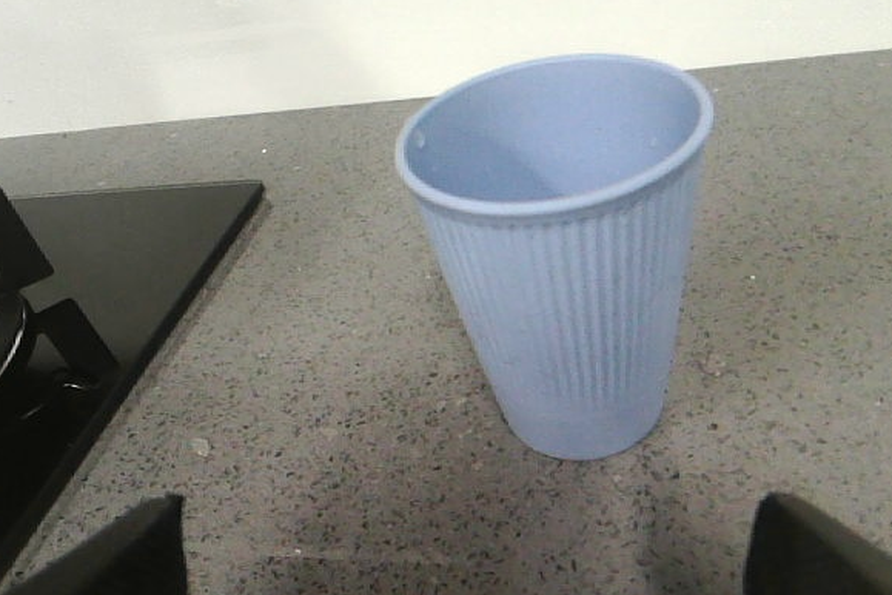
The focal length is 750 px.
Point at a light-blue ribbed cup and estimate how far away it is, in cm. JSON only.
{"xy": [552, 170], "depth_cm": 24.2}
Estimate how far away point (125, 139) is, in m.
0.52
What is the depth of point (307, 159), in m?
0.45
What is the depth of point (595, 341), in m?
0.20
